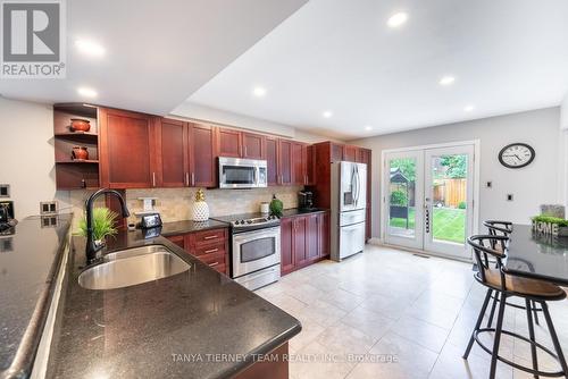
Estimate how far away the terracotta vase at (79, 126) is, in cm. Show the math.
Edges: (69, 125), (90, 126)
Physical span ≈ 20.9 cm
Span in the image = √((90 - 69)² + (126 - 125)²) = 21 px
Focal length ≈ 230 px
Depth = focal length × physical span / span in the image = 230 × 20.9 / 21 = 228.9 cm
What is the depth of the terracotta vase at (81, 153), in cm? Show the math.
Edges: (71, 153), (88, 153)
Physical span ≈ 17.1 cm
Span in the image = 88 - 71 = 17 px
Depth = focal length × physical span / span in the image = 230 × 17.1 / 17 = 231.4 cm
